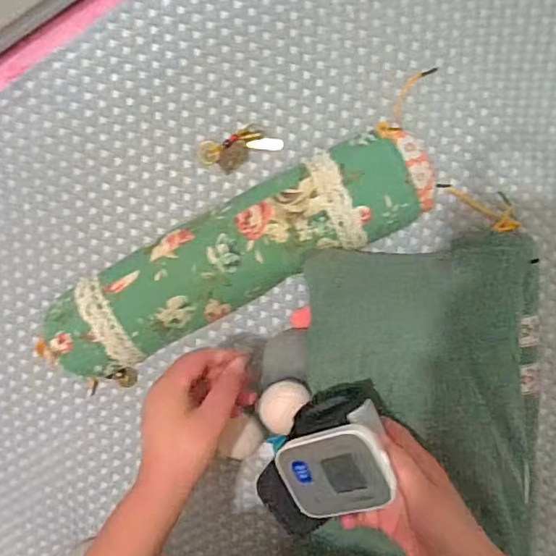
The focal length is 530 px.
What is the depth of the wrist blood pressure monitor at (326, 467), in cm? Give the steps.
Edge pixels: (257, 482), (383, 435)
True size ≈ 11.0 cm
Size in pixels = √((383 − 257)² + (482 − 435)²) = 134 px
Depth = focal length × true size / size in pixels = 530 × 11.0 / 134 = 43.5 cm
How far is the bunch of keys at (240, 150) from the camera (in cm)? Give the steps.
Edge pixels: (204, 165), (280, 138)
True size ≈ 8.4 cm
Size in pixels = √((280 − 204)² + (165 − 138)²) = 81 px
Depth = focal length × true size / size in pixels = 530 × 8.4 / 81 = 55.0 cm
